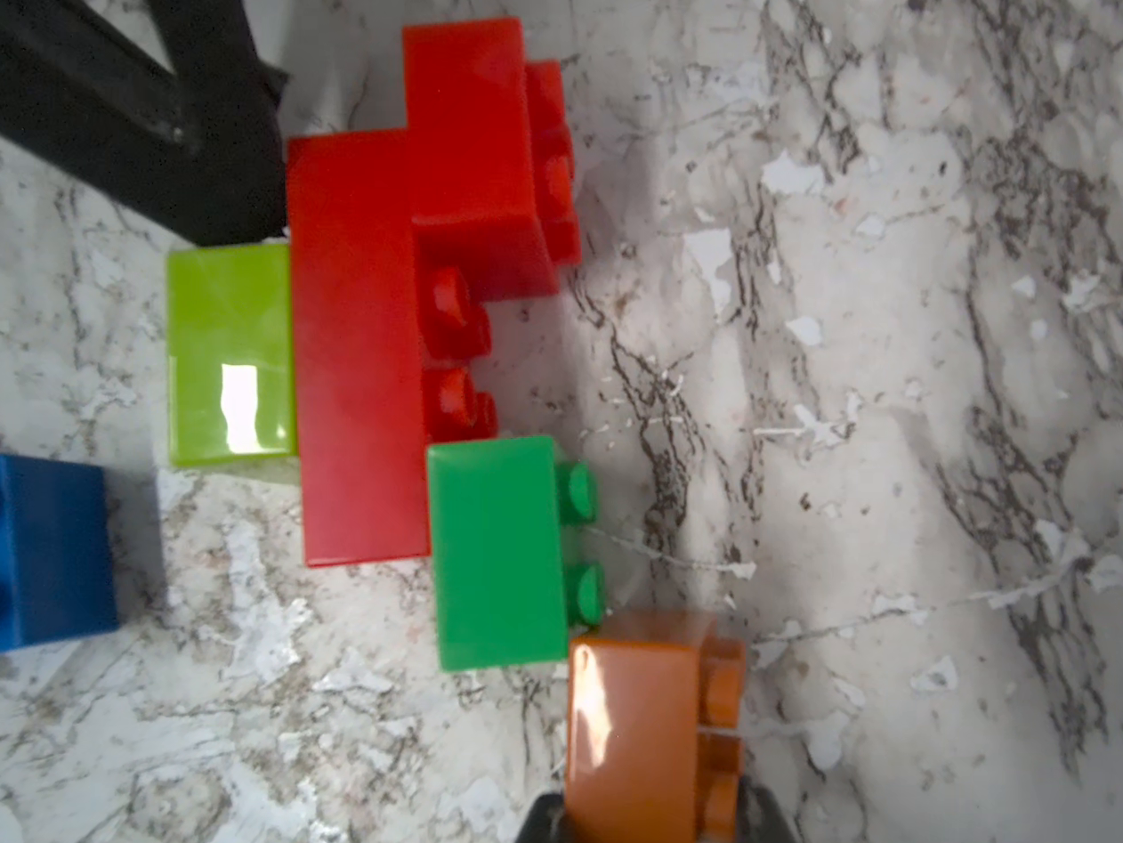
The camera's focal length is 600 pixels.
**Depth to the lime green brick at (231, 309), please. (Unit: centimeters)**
Approximately 9.1 cm.

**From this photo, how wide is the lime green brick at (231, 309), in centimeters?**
Somewhere near 1.9 cm.

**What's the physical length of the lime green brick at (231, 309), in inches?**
It's 1.2 in long.

